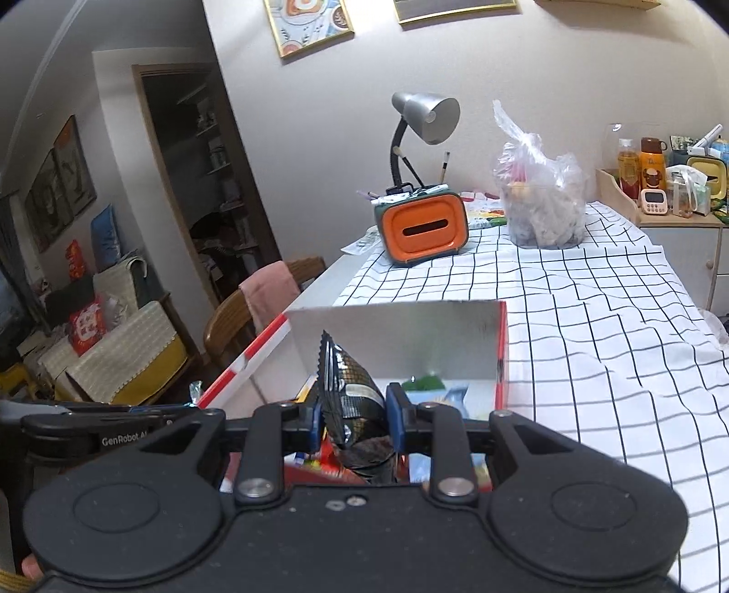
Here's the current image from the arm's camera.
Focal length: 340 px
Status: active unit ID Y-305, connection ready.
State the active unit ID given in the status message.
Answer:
Y-305
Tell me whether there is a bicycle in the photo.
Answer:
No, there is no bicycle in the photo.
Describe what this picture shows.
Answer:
A black gripper is in front of an open white and red box of packets in a home, with a lamp, an orange-fronted object and a clear plastic bag on the table behind.
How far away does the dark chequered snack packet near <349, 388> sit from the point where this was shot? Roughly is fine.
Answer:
12 cm
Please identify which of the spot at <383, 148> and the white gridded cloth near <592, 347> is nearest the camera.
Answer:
the white gridded cloth near <592, 347>
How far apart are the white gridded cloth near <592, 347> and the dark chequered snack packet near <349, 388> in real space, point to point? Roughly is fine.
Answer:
38 cm
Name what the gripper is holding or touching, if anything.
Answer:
A shiny dark packet
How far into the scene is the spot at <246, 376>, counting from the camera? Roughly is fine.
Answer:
36 cm
